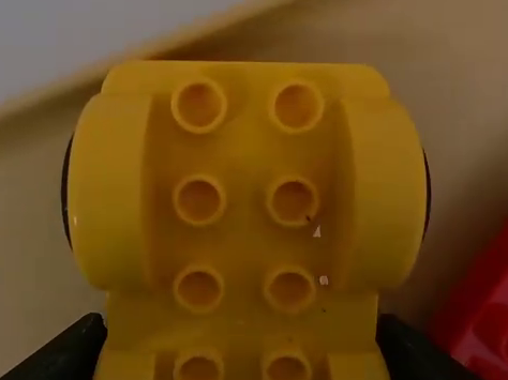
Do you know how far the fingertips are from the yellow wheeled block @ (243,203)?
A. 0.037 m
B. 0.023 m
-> A. 0.037 m
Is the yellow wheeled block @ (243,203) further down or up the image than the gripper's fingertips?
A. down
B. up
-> B. up
